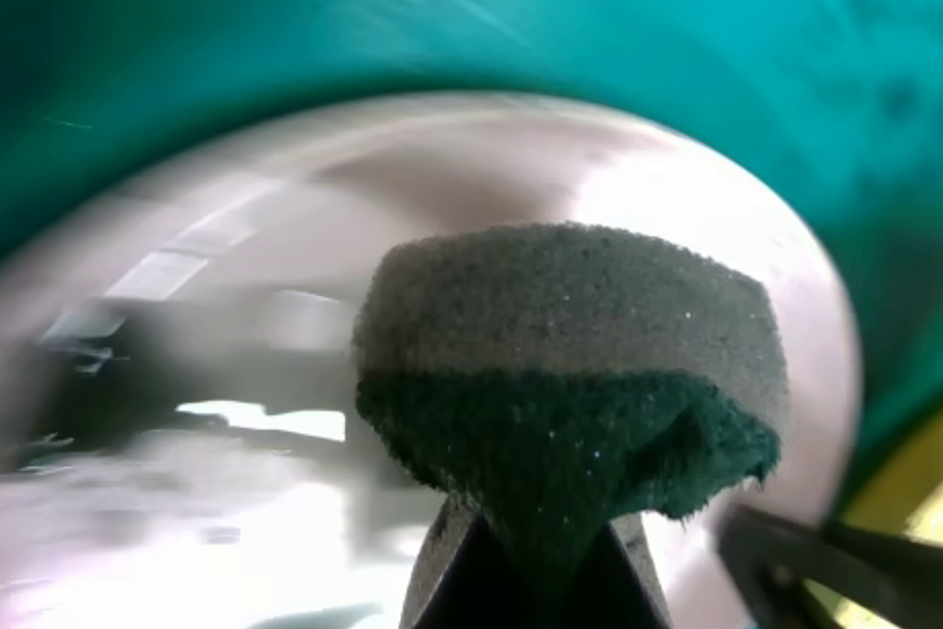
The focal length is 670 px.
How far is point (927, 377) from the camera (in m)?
0.20
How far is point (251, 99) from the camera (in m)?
0.10
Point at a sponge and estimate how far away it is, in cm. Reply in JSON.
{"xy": [570, 350], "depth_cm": 7.0}
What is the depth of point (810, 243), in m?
0.15
